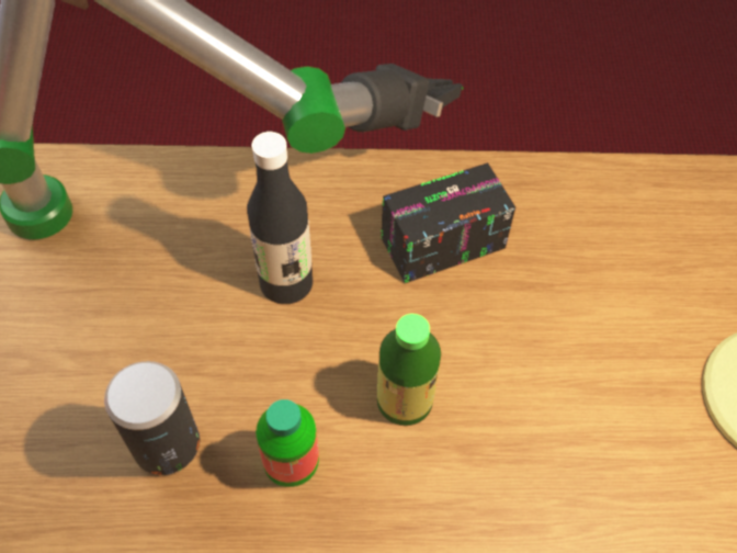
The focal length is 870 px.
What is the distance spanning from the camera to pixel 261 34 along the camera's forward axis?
2.216 meters

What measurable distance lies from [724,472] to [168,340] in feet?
1.956

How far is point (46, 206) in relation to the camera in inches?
39.20

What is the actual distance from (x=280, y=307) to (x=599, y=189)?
0.421 m

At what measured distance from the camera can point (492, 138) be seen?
6.690 ft

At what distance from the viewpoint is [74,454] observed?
87.5 cm

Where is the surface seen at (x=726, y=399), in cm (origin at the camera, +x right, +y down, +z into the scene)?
(37.5, 12.9, 89.2)

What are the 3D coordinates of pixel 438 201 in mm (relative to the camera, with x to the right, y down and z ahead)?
(76, -82, 948)

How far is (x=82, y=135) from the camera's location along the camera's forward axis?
2024 millimetres

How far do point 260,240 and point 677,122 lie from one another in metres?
1.515

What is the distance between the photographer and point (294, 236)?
0.871 metres

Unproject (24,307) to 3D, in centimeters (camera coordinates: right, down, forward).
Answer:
(-37.2, 3.4, 96.5)

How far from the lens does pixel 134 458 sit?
84.6 cm

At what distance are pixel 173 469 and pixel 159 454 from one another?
4.2cm

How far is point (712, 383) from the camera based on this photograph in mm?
902

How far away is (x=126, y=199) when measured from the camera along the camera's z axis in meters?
1.047

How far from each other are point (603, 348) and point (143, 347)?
498 mm

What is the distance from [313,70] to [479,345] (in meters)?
0.340
